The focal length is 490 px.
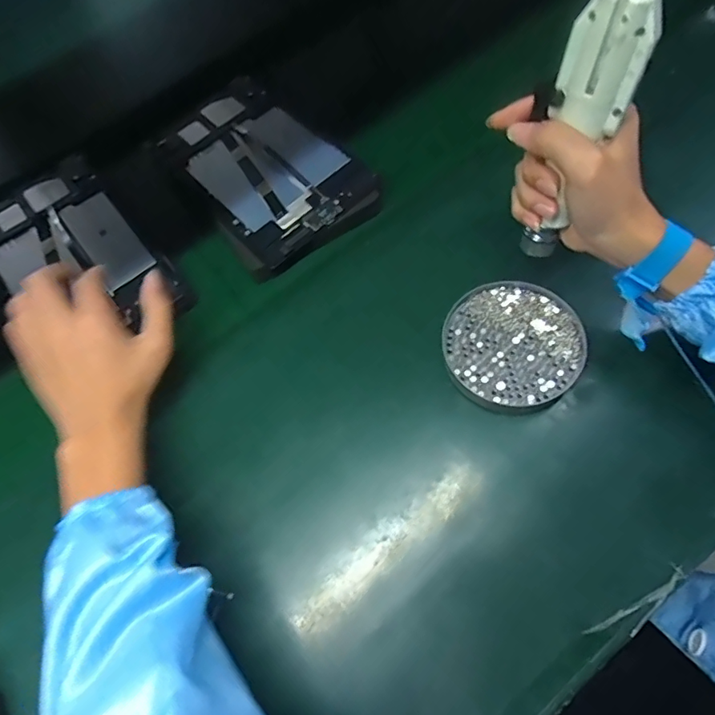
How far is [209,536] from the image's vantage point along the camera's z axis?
38.1 centimetres

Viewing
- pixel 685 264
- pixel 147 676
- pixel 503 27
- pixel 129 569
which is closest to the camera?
pixel 147 676

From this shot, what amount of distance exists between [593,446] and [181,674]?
0.331m

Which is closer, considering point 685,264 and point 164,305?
point 685,264

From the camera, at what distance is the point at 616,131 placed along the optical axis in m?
0.295

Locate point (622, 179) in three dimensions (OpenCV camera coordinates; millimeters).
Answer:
(168, -112, 309)

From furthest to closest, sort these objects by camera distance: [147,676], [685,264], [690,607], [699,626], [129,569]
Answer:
1. [690,607]
2. [699,626]
3. [685,264]
4. [129,569]
5. [147,676]

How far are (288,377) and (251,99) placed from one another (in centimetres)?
33.7

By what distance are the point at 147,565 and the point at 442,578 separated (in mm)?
205

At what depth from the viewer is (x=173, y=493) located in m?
0.391

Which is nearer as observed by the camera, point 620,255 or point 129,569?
point 129,569

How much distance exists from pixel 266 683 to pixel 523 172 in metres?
0.399

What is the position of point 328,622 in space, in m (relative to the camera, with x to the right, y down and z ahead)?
(-0.021, 0.194, 0.356)

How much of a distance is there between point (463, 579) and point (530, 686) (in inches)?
3.01

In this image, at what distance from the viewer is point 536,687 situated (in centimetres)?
32.9

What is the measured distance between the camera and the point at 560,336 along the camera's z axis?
0.412 m

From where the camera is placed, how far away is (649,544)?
1.175ft

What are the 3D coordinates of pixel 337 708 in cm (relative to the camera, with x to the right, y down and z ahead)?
(-1.4, 24.4, 33.8)

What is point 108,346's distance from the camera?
0.369 metres

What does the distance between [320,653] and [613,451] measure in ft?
0.896

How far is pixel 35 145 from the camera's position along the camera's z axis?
101.2 cm

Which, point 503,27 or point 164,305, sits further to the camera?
point 503,27

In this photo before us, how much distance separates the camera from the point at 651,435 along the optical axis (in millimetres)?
399
